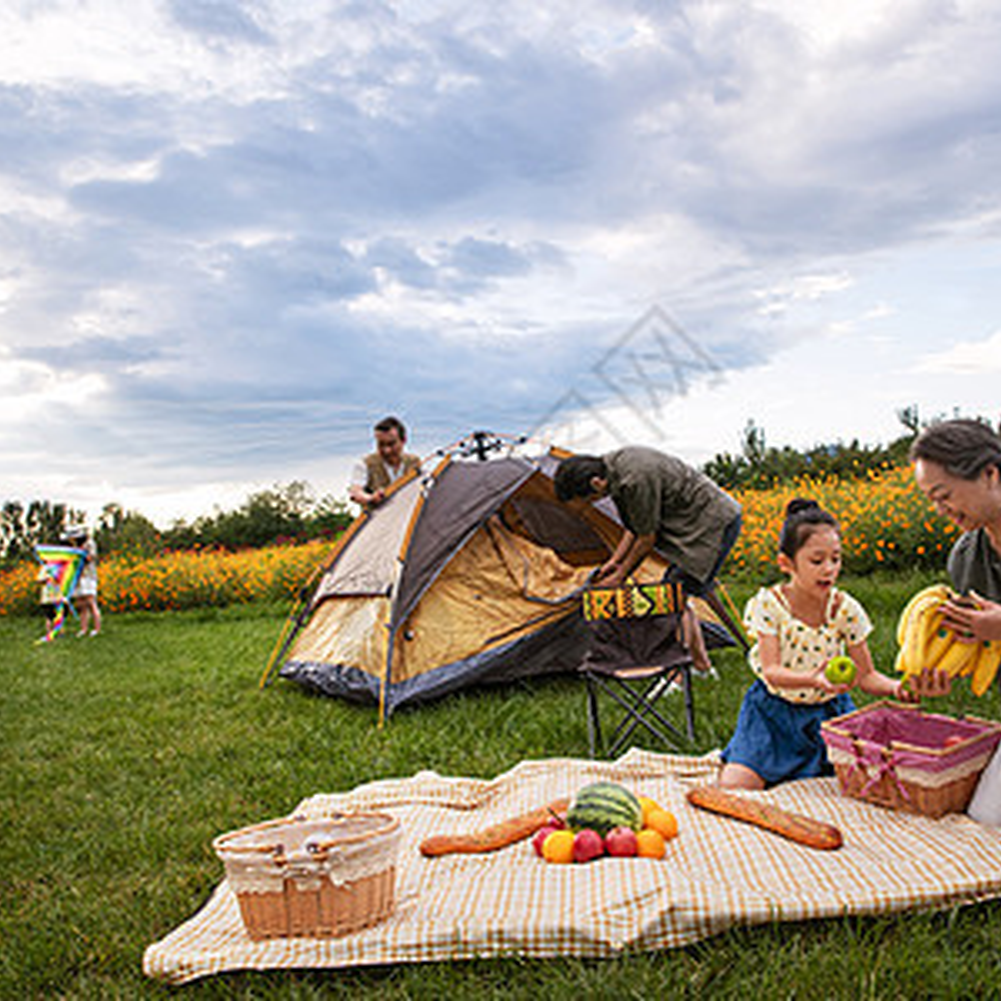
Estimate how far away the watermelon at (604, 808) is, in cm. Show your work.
Opposite edges: (566, 814), (643, 814)
Actual size: about 26.8 cm
Apparent size = 643 - 566 = 77 px
Focal length: about 920 px
Depth = focal length * actual size / apparent size = 920 * 26.8 / 77 = 320.2 cm
